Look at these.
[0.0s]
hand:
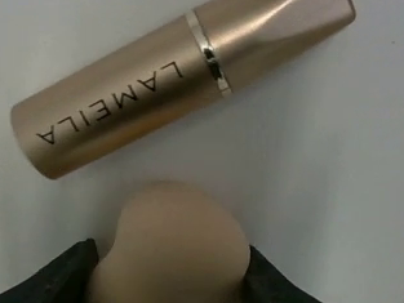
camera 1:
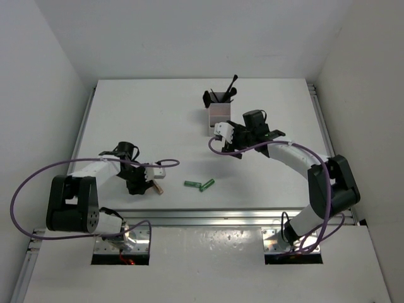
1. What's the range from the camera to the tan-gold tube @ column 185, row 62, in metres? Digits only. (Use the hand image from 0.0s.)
0.113
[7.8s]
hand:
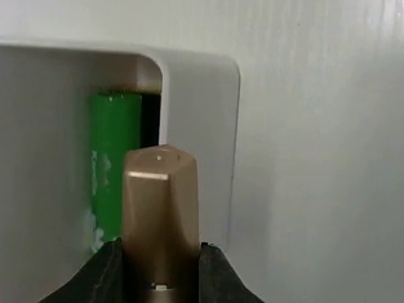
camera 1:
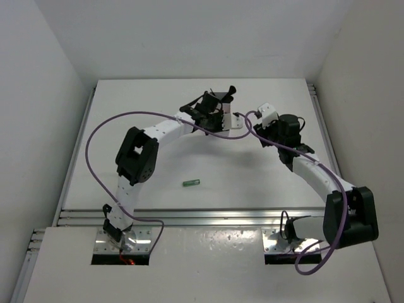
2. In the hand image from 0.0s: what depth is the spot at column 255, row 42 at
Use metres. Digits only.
0.112
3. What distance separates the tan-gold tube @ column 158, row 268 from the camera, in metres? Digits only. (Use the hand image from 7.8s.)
0.127
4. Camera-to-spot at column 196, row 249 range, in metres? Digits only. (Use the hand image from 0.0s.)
0.118
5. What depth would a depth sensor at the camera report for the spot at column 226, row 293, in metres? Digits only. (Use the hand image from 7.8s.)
0.102
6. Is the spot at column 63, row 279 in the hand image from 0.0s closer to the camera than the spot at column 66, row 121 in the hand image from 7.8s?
Yes
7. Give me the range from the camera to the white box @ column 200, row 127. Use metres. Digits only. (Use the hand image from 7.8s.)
0.173
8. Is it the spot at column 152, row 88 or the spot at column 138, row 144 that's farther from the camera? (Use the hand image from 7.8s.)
spot at column 152, row 88
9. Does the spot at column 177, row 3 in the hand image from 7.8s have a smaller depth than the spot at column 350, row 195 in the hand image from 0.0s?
No
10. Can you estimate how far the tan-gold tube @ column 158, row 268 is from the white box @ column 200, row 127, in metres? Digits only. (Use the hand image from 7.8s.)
0.061
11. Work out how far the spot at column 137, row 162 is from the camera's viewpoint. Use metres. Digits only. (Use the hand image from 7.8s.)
0.123
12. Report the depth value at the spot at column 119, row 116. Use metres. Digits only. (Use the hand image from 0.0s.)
0.115
